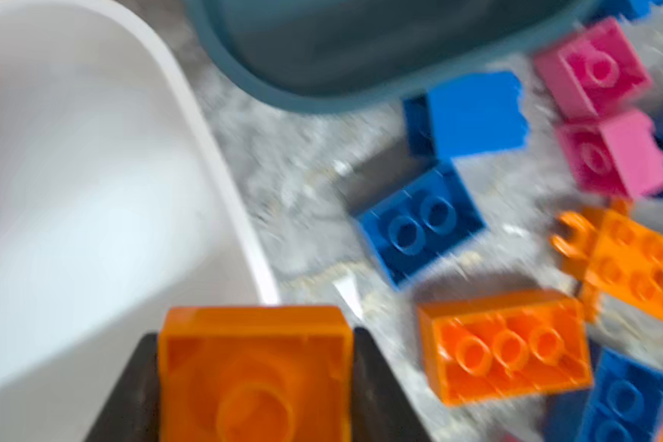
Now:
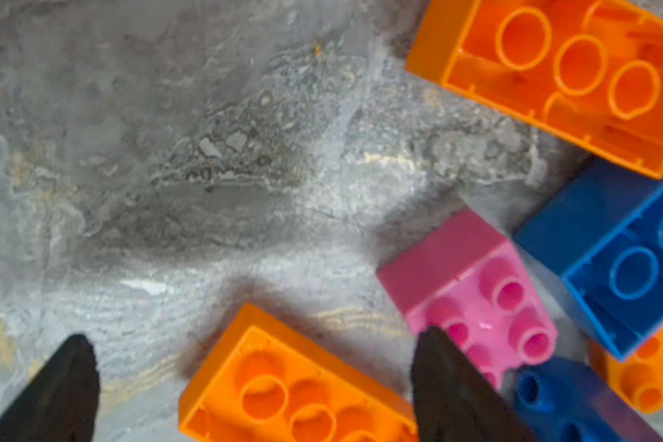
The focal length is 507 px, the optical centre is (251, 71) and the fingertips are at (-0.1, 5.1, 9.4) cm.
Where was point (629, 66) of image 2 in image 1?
[537, 335]
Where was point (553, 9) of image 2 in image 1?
[478, 331]
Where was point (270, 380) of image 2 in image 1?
out of view
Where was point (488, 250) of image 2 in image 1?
out of view
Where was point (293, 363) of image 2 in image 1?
out of view
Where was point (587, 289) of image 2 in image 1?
out of view
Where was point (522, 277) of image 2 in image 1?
out of view
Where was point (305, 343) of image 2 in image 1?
out of view
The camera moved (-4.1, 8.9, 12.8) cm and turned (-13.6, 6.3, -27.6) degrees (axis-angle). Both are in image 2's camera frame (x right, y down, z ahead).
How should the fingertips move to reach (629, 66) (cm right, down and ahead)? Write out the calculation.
Match in image 1: (537, 335)
Lens distortion: small
With the camera's turn undone = (537, 335) rotated by (13.6, -6.3, 27.6) degrees = (340, 266)
Parallax in x = 340 - 629 = -289 px
Pixels from centre = 340 - 251 = 89 px
Depth = (focal length × move right - pixels from centre × move ahead) / parallax = (507 × (-4.1) - 89 × 12.8) / (-289) = (-2078.7 - 1139.2) / (-289) = -3217.9 / (-289) = 11.1 cm
Right of the camera = (x - centre x) × depth / focal length = (629 - 251) × 11.1 / 507 = 8.3 cm
Down from the camera = (y - centre y) × depth / focal length = (66 - 71) × 11.1 / 507 = -0.1 cm
From the fingertips = (right, down, depth) - fingertips = (8.3, -0.1, 11.1) - (-0.1, 5.1, 9.4) = (8.4, -5.2, 1.7) cm
Between the fingers? no
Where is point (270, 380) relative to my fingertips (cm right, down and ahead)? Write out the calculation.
Match in image 1: out of view, so can't triangulate
Depth ≈ 12.9 cm
Right of the camera ≈ 0.5 cm
Down from the camera ≈ 7.4 cm
From the fingertips = (right, down, depth) - fingertips = (0.5, 7.4, 12.9) - (-0.1, 5.1, 9.4) = (0.6, 2.3, 3.5) cm
Between the fingers? no
